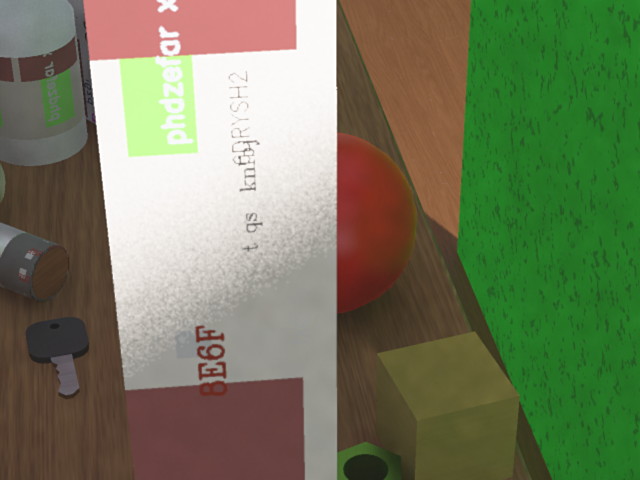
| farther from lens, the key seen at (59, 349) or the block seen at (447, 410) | key |
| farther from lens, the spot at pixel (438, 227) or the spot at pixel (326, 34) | spot at pixel (438, 227) |
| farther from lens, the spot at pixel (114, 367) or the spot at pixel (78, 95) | spot at pixel (78, 95) |
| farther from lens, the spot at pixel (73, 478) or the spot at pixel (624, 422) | spot at pixel (624, 422) |
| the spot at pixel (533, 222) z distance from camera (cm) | 146.4 |
